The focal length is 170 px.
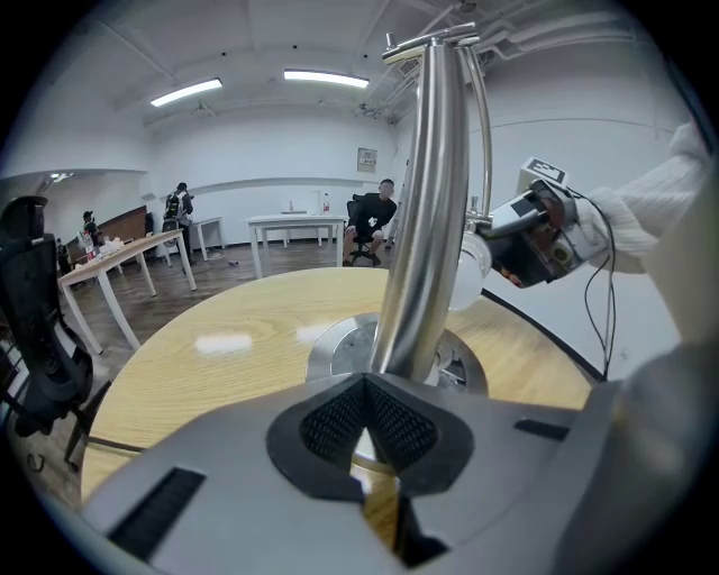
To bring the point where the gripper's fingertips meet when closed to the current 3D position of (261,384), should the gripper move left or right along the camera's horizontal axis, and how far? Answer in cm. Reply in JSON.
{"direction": "left", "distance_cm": 10.7}

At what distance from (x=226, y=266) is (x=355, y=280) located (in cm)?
299.2

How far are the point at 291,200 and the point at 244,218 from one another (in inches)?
47.22

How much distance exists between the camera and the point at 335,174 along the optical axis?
11.339ft

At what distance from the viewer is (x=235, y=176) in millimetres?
2833

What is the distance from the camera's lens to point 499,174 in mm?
1534

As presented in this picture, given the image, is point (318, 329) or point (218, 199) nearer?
point (318, 329)

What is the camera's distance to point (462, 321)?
241mm

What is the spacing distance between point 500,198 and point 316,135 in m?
3.764

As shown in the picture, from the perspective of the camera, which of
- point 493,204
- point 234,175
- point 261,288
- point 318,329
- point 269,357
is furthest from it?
point 234,175

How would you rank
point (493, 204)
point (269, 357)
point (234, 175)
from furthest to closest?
point (234, 175) > point (493, 204) > point (269, 357)

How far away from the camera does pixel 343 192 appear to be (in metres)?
3.733

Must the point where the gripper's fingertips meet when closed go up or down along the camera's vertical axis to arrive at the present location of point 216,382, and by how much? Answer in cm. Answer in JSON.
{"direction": "down", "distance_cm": 4.4}

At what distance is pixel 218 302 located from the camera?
247mm

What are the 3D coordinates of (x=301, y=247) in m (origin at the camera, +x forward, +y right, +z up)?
(3.471, -1.302, 0.864)

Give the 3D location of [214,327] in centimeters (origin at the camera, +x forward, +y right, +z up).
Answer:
(19.5, -21.3, -5.7)

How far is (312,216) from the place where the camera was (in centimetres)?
141.3

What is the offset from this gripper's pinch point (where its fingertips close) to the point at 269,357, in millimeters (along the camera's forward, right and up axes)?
(59, -112, -25)

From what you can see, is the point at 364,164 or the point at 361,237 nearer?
the point at 361,237

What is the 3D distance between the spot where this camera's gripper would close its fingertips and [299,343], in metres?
0.120

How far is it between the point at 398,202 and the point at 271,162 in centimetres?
293.0

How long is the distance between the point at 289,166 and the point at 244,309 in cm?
419.0

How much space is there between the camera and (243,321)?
0.703 feet

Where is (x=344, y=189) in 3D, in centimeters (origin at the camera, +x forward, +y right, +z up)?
(369.8, -43.0, 235.3)

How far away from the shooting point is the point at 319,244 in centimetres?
374.7

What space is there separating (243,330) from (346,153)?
173.59 inches
